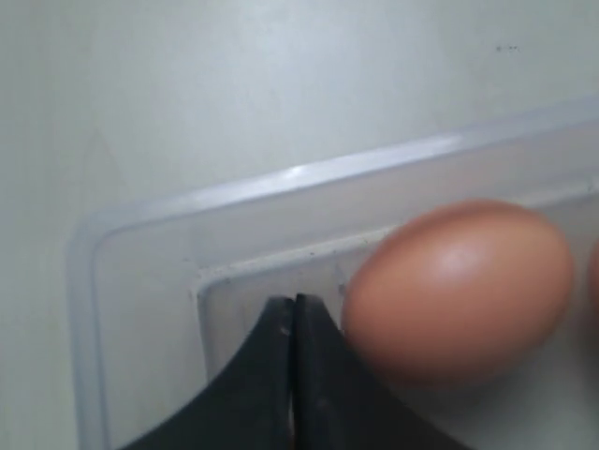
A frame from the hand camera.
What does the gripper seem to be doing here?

Picking up or placing an egg

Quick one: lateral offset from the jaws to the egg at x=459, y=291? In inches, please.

1.4 in right

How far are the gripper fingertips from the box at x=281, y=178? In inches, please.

2.3 in

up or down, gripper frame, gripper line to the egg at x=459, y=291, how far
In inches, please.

0.7 in up

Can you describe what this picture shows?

A dark gripper reaches over a clear plastic container holding a smooth brown egg, with part of another similar object at the right edge, on a pale surface.

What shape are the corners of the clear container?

Rounded

